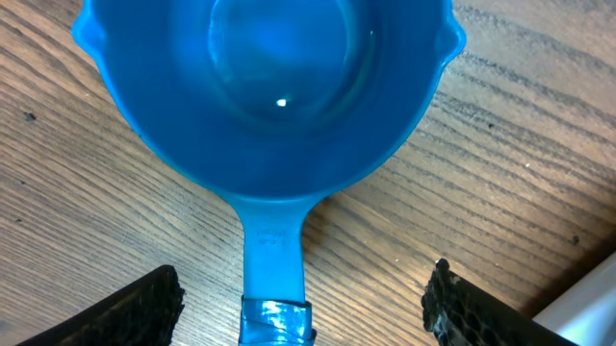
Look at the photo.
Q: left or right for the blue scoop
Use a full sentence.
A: In this image, the blue scoop sits on the gripper's left.
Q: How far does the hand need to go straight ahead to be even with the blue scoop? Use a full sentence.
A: Along the tool axis, the blue scoop sits beyond the tool tip by 5.7 centimeters.
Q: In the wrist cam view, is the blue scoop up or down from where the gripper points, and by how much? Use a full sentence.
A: The gripper-frame vertical offset from the gripper line to the blue scoop comes out to 4.7 centimeters up.
